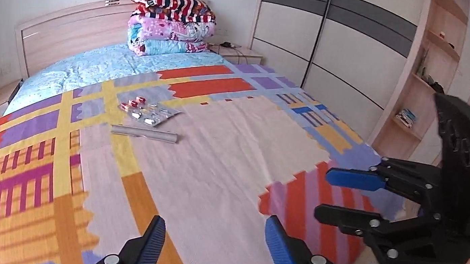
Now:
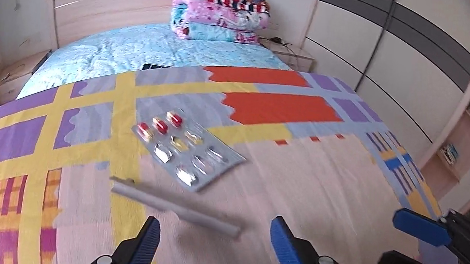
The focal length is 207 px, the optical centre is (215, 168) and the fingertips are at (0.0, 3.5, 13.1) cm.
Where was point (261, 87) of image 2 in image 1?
[195, 78]
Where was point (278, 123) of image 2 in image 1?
[203, 95]
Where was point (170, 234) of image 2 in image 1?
[142, 144]
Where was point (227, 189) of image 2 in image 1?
[171, 124]
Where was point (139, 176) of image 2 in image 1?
[124, 124]
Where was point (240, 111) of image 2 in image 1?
[179, 92]
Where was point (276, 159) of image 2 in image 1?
[200, 111]
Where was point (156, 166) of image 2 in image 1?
[133, 120]
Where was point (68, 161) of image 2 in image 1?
[82, 126]
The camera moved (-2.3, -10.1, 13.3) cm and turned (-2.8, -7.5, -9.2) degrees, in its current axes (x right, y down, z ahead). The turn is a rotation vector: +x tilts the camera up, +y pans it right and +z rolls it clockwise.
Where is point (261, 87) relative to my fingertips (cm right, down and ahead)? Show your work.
In image 1: (195, 78)
Lens distortion: too large to triangulate
Estimated depth ~ 26.7 cm
Right of the camera ~ 6.3 cm
Down from the camera ~ -11.3 cm
From the fingertips = (right, down, depth) - fingertips = (6.3, -11.3, 26.7) - (0.0, 3.5, 13.1) = (6.3, -14.8, 13.6) cm
Would closing now pinch that exact spot? no
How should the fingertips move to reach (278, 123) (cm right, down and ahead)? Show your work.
In image 1: (203, 95)
Lens distortion: too large to triangulate
Estimated depth ~ 22.4 cm
Right of the camera ~ 7.1 cm
Down from the camera ~ -5.2 cm
From the fingertips = (right, down, depth) - fingertips = (7.1, -5.2, 22.4) - (0.0, 3.5, 13.1) = (7.1, -8.7, 9.3) cm
Would closing now pinch that exact spot? no
